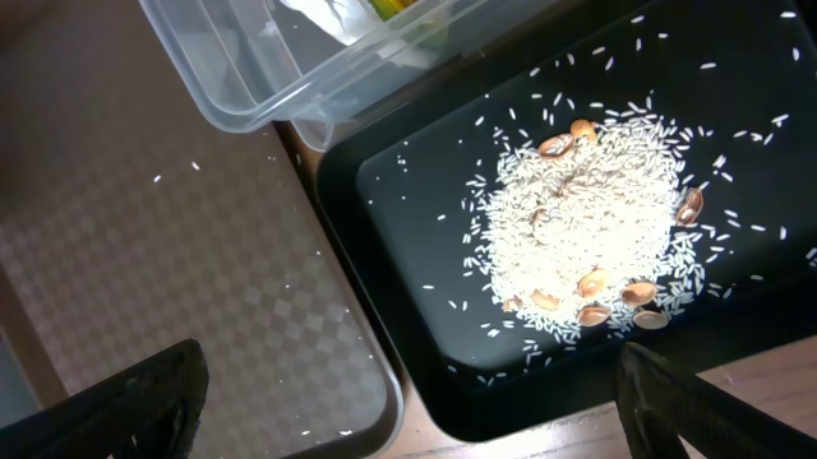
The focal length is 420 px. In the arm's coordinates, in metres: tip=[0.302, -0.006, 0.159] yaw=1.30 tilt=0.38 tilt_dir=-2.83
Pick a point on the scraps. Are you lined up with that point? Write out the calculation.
Scraps: at (587, 218)
Spot straight below the gripper: (463, 255)
Offset right in the image: about 0.070 m
Offset up in the image: about 0.025 m
Image right, in the arm's axes = (cos(yaw), sin(yaw)) = (cos(1.30), sin(1.30)) = (0.267, 0.964)
Image up, in the arm's axes = (-sin(yaw), cos(yaw)) = (-0.964, 0.267)
Move = offset right * image right + offset up * image up = 0.070 * (0.267, 0.964) + 0.025 * (-0.964, 0.267) = (-0.005, 0.074) m
New position = tip + move = (0.302, -0.006) + (-0.005, 0.074) = (0.297, 0.068) m
Length of the move = sqrt((-0.005)^2 + 0.074^2) = 0.074 m
Lined up (within 0.02 m)? 0.074 >= 0.02, so no
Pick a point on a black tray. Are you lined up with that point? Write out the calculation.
Black tray: at (415, 179)
Spot straight below the gripper: (463, 255)
Offset right in the image: about -0.031 m
Offset up in the image: about 0.047 m
Image right, in the arm's axes = (cos(yaw), sin(yaw)) = (cos(1.30), sin(1.30)) = (0.267, 0.964)
Image up, in the arm's axes = (-sin(yaw), cos(yaw)) = (-0.964, 0.267)
Move = offset right * image right + offset up * image up = -0.031 * (0.267, 0.964) + 0.047 * (-0.964, 0.267) = (-0.054, -0.017) m
New position = tip + move = (0.302, -0.006) + (-0.054, -0.017) = (0.248, -0.023) m
Length of the move = sqrt((-0.054)^2 + (-0.017)^2) = 0.057 m
Lined up (within 0.02 m)? 0.057 >= 0.02, so no
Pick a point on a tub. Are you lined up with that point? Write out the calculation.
Tub: at (230, 64)
Spot straight below the gripper: (463, 255)
Offset right in the image: about -0.118 m
Offset up in the image: about 0.105 m
Image right, in the arm's axes = (cos(yaw), sin(yaw)) = (cos(1.30), sin(1.30)) = (0.267, 0.964)
Image up, in the arm's axes = (-sin(yaw), cos(yaw)) = (-0.964, 0.267)
Move = offset right * image right + offset up * image up = -0.118 * (0.267, 0.964) + 0.105 * (-0.964, 0.267) = (-0.133, -0.086) m
New position = tip + move = (0.302, -0.006) + (-0.133, -0.086) = (0.169, -0.092) m
Length of the move = sqrt((-0.133)^2 + (-0.086)^2) = 0.158 m
Lined up (within 0.02 m)? 0.158 >= 0.02, so no
